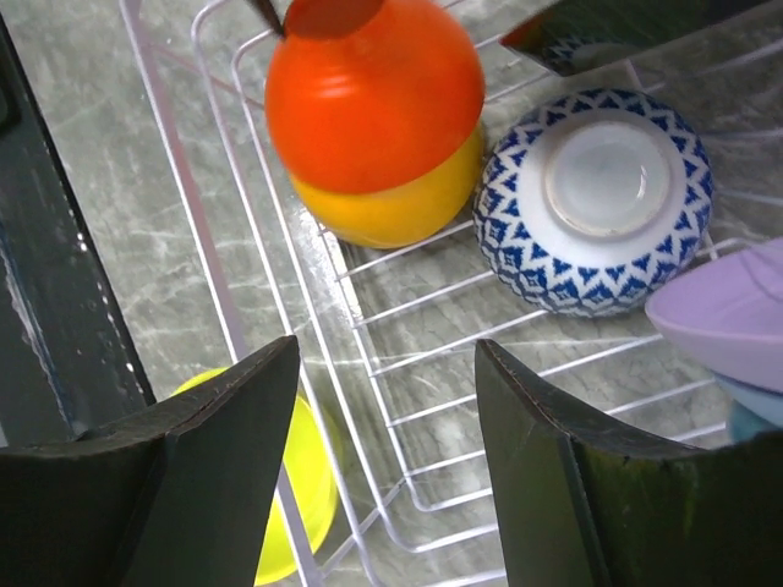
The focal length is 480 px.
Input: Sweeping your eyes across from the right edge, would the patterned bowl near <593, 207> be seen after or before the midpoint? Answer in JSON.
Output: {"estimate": "before"}
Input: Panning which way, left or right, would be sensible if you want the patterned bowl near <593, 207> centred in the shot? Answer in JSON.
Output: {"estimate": "right"}
